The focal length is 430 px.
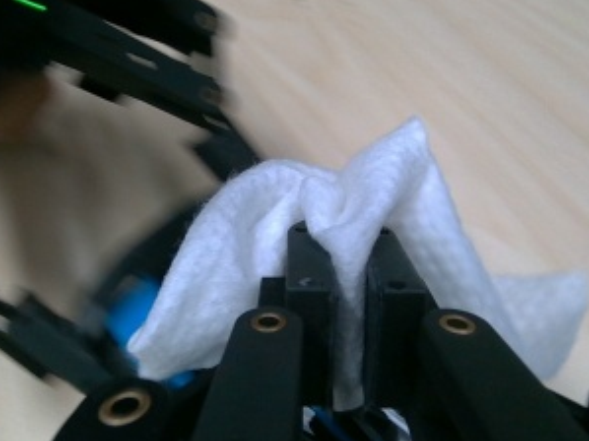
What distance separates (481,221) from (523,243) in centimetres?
1.6

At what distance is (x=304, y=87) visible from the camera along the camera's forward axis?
0.21 meters

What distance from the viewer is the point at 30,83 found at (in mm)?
138

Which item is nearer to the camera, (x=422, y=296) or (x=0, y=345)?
(x=422, y=296)

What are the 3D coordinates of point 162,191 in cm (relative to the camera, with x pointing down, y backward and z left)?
(-1.2, -17.7, 5.4)

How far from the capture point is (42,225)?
6.71 inches

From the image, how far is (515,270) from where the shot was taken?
0.15 metres

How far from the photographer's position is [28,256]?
16.3 centimetres

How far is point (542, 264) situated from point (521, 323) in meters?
0.07

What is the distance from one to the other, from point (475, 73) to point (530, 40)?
0.134 feet

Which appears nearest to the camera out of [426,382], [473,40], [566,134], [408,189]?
[426,382]

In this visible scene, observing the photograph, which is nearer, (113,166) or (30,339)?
(30,339)

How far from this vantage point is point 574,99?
19.4cm

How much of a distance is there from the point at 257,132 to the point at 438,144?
7.9cm

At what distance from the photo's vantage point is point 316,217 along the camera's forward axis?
9.0cm

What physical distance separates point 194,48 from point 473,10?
174 millimetres

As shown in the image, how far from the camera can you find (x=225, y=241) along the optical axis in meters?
0.09

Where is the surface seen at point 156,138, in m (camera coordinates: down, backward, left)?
(-0.037, -0.193, 0.062)

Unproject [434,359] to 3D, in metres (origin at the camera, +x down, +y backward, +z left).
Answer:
(0.020, -0.062, -0.020)

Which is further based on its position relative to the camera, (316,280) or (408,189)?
(408,189)

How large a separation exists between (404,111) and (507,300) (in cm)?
12.0

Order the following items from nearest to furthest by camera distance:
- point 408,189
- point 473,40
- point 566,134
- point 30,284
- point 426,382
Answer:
point 426,382, point 408,189, point 30,284, point 566,134, point 473,40

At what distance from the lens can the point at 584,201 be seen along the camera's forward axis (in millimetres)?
165
